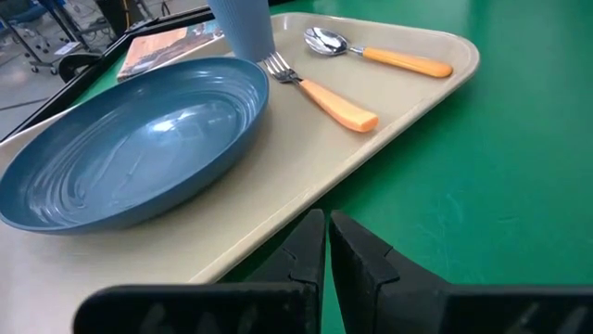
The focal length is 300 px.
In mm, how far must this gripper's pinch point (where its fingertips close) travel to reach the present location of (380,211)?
107

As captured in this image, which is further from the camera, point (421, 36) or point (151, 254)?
point (421, 36)

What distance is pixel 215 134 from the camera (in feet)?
0.967

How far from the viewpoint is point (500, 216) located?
0.183 m

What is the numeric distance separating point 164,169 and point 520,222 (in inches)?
10.88

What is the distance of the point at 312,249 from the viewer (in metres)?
0.073

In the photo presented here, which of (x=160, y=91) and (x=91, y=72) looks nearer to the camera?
(x=160, y=91)

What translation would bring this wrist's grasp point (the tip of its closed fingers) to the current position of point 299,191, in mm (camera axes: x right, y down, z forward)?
(-10, -2, 122)

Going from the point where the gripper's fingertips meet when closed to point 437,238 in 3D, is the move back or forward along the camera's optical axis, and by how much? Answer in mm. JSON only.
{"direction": "forward", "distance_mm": 73}

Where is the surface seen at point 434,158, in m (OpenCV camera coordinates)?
(0.102, -0.009, 0.226)

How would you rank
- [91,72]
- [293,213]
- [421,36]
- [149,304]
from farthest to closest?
[91,72] → [421,36] → [293,213] → [149,304]

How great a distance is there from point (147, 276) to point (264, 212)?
92mm

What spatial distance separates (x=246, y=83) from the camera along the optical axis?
323 mm

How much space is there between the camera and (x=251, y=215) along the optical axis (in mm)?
227

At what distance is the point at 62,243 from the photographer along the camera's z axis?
0.245m

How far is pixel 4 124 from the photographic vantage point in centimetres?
265.6

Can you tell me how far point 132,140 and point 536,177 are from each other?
361 millimetres

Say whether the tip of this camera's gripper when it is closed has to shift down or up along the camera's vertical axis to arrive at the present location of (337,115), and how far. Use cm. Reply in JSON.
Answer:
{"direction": "up", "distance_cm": 6.7}

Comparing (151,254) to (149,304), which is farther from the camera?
(151,254)

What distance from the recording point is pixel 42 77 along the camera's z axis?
3431 millimetres

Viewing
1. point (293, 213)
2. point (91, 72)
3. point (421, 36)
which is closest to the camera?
point (293, 213)

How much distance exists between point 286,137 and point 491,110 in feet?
0.574

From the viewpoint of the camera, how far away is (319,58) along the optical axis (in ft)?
1.223

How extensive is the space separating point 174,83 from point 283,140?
184 mm

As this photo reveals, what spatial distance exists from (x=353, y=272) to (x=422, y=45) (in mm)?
303

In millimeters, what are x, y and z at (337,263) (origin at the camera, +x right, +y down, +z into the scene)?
(11, 27, 87)

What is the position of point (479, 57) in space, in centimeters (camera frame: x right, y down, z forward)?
(15.2, -9.4, 25.1)
